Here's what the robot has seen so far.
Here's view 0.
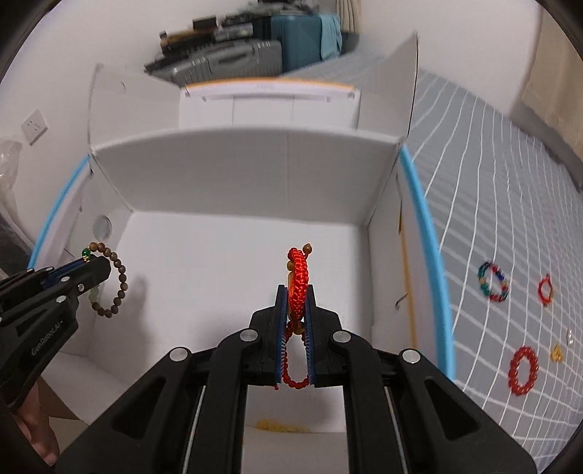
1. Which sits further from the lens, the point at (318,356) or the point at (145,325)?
the point at (145,325)
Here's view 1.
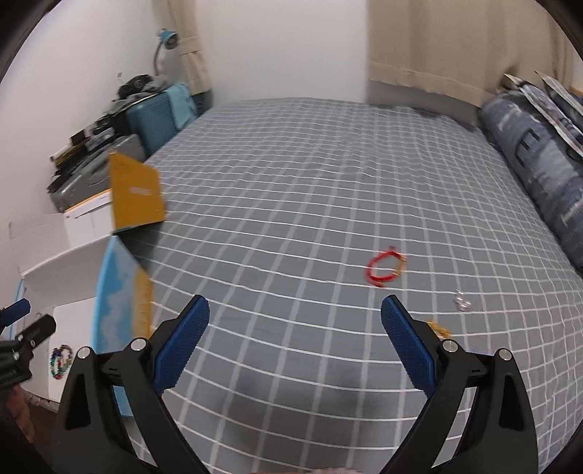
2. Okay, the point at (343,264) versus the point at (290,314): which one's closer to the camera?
the point at (290,314)
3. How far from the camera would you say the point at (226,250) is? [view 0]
about 23.7 centimeters
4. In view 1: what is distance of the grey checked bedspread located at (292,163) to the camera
about 60.3 centimeters
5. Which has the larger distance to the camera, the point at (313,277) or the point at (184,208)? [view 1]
the point at (184,208)
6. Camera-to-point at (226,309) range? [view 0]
about 20.3 centimeters
